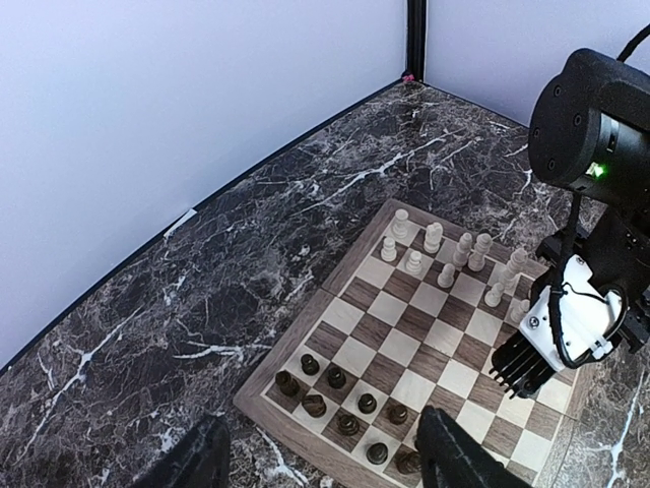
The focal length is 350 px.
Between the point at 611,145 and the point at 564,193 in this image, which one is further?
the point at 564,193

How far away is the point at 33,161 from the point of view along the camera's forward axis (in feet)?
0.993

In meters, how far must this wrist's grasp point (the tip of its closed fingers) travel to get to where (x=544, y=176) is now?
0.150

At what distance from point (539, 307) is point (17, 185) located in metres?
0.504

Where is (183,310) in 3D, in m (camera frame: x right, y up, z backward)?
(-0.155, -0.076, -0.383)

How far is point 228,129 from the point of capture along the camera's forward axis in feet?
1.594

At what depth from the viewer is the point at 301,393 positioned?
28.7 centimetres

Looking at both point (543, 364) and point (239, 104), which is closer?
point (543, 364)

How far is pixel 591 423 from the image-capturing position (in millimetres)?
238

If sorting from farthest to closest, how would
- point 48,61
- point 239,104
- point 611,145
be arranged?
point 239,104
point 48,61
point 611,145

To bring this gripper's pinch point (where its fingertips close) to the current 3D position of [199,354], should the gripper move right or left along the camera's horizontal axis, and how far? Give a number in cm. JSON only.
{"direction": "left", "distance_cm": 12.7}

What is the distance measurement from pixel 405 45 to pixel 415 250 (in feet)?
1.750

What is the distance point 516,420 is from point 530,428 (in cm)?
1.6

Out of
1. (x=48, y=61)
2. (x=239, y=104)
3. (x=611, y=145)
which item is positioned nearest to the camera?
(x=611, y=145)

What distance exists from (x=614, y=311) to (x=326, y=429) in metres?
0.235

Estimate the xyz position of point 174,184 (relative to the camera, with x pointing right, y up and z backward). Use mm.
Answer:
(-205, 88, -470)

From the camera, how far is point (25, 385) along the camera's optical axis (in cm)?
33.1

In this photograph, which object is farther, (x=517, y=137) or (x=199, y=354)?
(x=517, y=137)

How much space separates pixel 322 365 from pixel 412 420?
3.71 inches

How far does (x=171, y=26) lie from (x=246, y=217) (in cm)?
26.9

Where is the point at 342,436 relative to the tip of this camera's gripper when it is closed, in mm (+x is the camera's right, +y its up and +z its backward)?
(19, -104, -167)

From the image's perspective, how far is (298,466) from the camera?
0.879 ft

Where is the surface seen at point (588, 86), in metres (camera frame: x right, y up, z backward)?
(0.119, 0.069, -0.109)

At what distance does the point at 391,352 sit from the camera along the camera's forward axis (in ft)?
0.982

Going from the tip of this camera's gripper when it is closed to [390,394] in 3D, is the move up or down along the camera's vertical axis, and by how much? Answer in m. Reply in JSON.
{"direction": "down", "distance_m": 0.074}

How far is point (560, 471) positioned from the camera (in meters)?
0.220

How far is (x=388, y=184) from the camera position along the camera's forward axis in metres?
0.469
